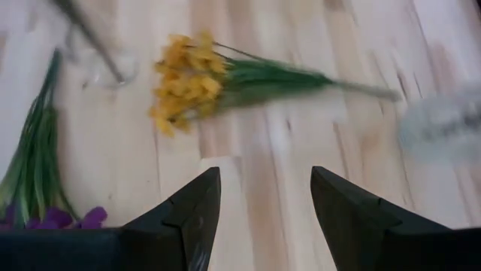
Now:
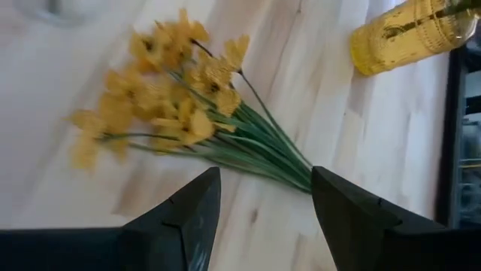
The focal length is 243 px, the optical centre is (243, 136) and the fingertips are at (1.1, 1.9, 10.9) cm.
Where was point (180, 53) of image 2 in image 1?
[181, 56]
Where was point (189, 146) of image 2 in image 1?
[216, 103]
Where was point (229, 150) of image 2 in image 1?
[242, 91]
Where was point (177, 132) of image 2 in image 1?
[203, 96]
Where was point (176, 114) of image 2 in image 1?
[194, 86]
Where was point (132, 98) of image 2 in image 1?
[172, 94]
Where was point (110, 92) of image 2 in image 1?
[161, 99]
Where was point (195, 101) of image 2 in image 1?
[200, 75]
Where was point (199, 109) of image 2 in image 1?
[205, 77]
